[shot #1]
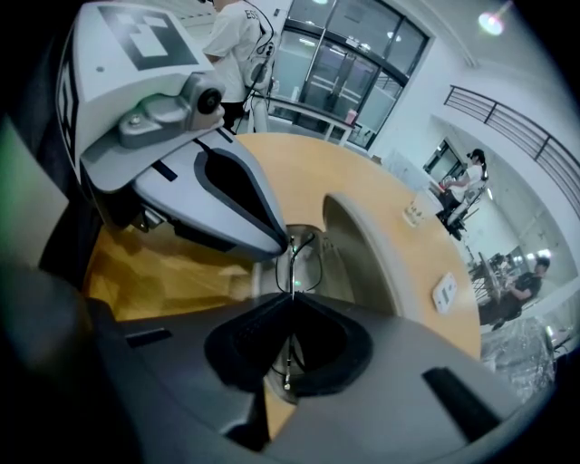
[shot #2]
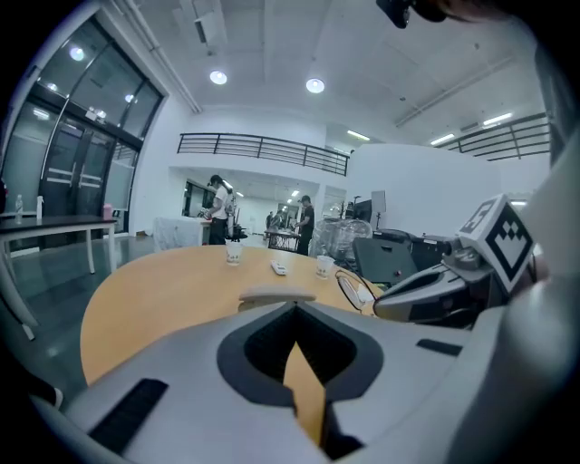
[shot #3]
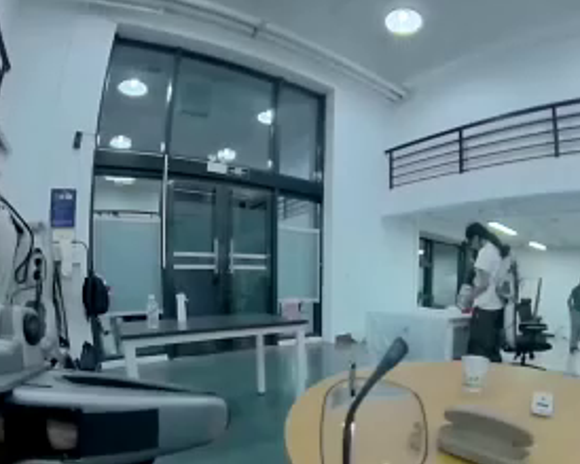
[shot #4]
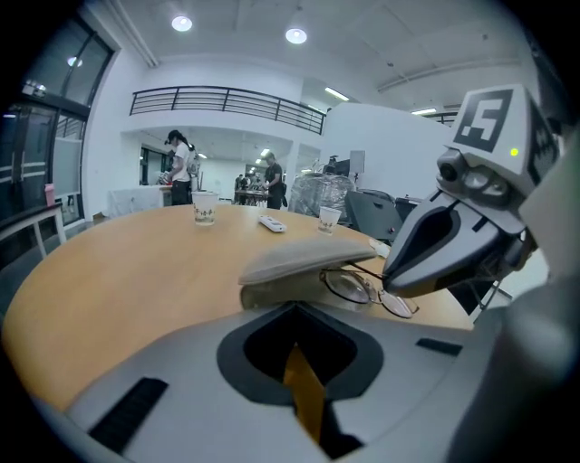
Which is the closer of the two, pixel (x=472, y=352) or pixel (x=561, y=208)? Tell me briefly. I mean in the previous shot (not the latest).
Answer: Pixel (x=472, y=352).
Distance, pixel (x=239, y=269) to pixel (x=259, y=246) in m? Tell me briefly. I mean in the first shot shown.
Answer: Roughly 0.063 meters.
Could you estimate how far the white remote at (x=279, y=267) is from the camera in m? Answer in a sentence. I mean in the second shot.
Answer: The depth is 0.555 meters.
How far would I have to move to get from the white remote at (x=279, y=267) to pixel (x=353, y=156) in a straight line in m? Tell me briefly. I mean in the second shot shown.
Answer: roughly 4.211 meters
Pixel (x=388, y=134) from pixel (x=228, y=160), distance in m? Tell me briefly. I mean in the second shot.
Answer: Looks like 5.710 meters.
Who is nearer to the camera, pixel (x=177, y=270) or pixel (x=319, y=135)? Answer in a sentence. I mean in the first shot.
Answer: It looks like pixel (x=177, y=270) is nearer.
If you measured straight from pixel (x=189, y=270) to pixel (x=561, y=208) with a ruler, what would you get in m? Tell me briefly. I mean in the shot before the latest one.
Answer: Approximately 5.221 meters.
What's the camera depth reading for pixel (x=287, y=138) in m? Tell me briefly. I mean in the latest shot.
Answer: Estimated at 3.274 meters.
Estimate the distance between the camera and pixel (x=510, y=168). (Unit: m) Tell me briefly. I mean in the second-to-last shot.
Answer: Roughly 3.854 meters.
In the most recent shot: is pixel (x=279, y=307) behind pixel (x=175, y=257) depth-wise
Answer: No.
